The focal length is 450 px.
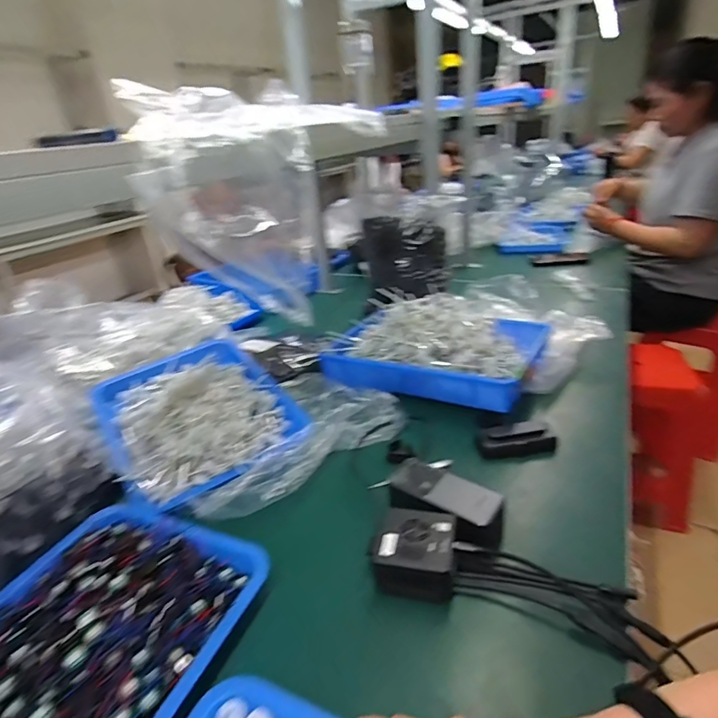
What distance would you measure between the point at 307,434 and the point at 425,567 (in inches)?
10.26

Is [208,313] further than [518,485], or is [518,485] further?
[208,313]

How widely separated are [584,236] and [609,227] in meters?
0.242

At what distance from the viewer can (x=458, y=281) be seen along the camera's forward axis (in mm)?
1033

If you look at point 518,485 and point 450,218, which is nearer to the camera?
point 518,485

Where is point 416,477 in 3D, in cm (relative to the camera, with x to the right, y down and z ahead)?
(6.7, 13.8, 52.7)

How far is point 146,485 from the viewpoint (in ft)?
1.892

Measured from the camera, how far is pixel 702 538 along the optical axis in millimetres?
1328

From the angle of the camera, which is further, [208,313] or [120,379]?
[208,313]

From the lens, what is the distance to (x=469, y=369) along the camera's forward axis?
2.381 ft

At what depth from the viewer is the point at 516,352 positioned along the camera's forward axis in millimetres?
793

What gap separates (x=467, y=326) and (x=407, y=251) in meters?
0.281

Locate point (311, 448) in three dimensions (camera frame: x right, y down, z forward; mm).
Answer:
(-66, 123, 619)

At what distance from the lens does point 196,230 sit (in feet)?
1.403

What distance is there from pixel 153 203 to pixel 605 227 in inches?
59.34

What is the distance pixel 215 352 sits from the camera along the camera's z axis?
817 mm

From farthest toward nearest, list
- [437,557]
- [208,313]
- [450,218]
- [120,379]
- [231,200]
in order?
[450,218] → [208,313] → [120,379] → [231,200] → [437,557]

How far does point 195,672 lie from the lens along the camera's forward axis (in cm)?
38.7

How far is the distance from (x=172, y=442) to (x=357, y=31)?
1.023 metres

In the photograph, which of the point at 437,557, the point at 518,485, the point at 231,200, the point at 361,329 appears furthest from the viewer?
the point at 361,329

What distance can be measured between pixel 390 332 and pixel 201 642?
51.6cm

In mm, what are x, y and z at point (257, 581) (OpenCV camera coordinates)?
(-102, 224, 454)

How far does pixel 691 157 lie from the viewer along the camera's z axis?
1.369 meters
